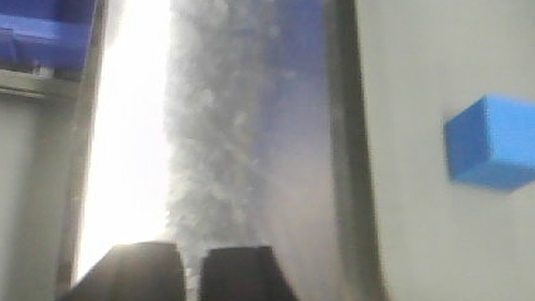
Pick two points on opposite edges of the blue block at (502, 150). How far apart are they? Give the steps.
Actual span ≈ 4.8 cm
Endpoints: (496, 96), (507, 189)
Span in pixels = √((507 - 496)² + (189 - 96)²) = 94 px
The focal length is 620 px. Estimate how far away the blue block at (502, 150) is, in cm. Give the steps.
Distance = focal length · actual span / span in pixels = 620 · 4.8 / 94 = 31.7 cm
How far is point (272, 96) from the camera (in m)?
0.33
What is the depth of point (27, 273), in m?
0.99
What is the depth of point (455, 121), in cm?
32.8
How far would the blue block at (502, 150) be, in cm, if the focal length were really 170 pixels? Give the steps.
Distance = focal length · actual span / span in pixels = 170 · 4.8 / 94 = 8.7 cm
